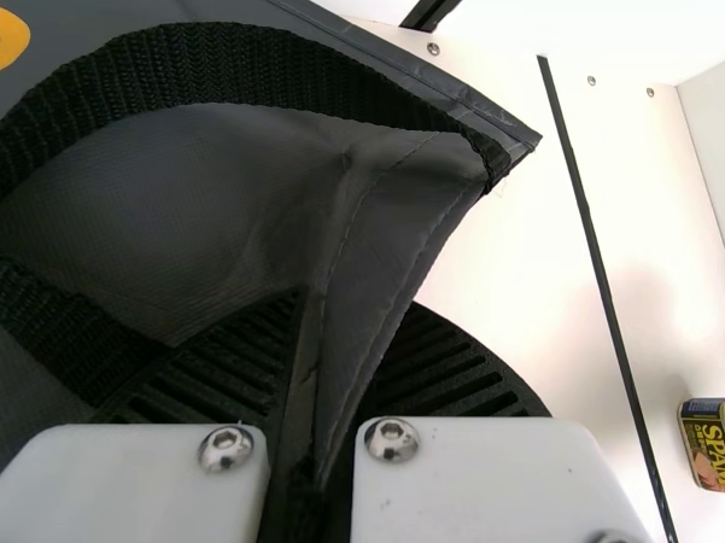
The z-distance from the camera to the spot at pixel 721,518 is 520 mm.
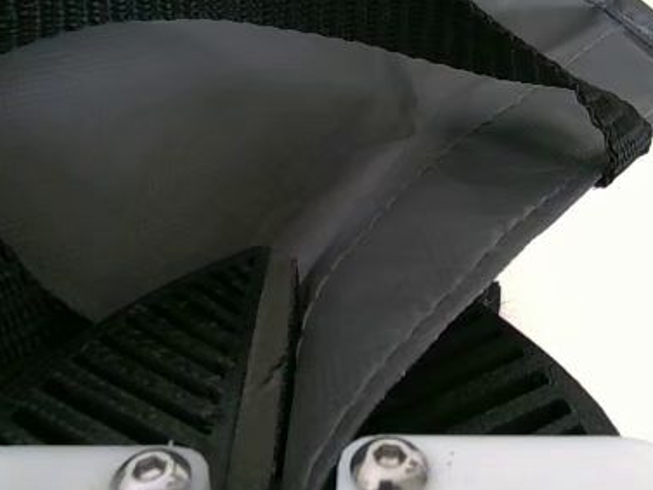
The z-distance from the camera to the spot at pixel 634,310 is 459 mm.
